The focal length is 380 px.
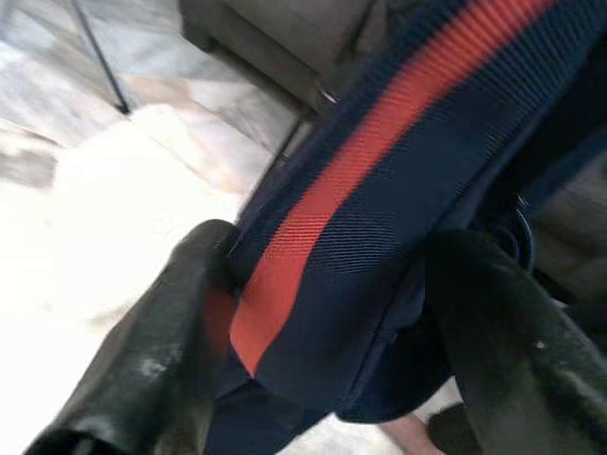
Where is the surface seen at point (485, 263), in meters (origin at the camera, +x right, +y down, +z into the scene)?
(0.037, 0.006, 0.077)

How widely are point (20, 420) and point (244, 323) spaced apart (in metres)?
0.649

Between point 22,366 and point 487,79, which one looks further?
point 22,366

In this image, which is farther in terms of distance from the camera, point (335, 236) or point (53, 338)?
point (53, 338)

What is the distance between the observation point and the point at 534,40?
64 millimetres

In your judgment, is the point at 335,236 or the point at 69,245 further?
the point at 69,245

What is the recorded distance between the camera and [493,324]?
6.7cm

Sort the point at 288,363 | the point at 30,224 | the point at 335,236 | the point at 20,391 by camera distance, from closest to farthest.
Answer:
the point at 335,236 < the point at 288,363 < the point at 20,391 < the point at 30,224

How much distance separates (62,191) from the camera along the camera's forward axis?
0.781 m

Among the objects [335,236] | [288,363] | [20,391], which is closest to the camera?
[335,236]

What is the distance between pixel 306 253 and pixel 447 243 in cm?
3.3

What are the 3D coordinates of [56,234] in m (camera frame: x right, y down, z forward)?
(-0.474, 0.004, 0.721)

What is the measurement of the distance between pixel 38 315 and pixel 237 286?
2.294ft

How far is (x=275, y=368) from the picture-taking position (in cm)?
10.4

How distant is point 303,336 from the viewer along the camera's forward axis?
0.097m

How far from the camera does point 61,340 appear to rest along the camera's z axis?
62.1 centimetres

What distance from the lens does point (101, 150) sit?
87.5cm

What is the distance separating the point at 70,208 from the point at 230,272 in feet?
2.693

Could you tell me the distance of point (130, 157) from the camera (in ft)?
2.922

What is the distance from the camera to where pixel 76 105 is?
3.042ft

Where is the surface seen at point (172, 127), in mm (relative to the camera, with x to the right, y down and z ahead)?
(-346, -279, 997)

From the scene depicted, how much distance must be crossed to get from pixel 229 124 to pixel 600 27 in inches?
43.06

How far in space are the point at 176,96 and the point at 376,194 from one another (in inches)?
44.85
